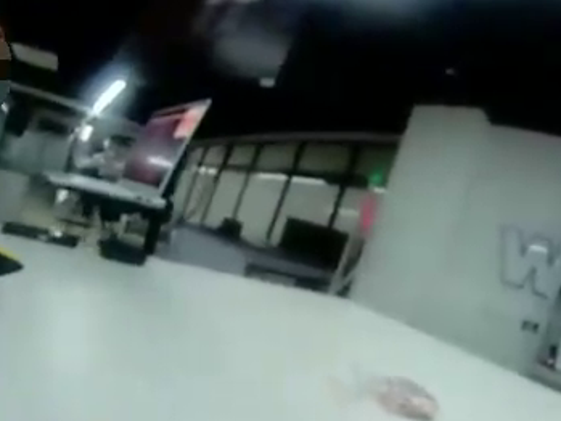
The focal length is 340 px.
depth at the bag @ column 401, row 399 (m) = 0.31
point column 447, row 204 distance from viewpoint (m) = 3.54
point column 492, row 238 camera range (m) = 3.07
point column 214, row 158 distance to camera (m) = 6.19
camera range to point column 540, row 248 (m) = 2.67
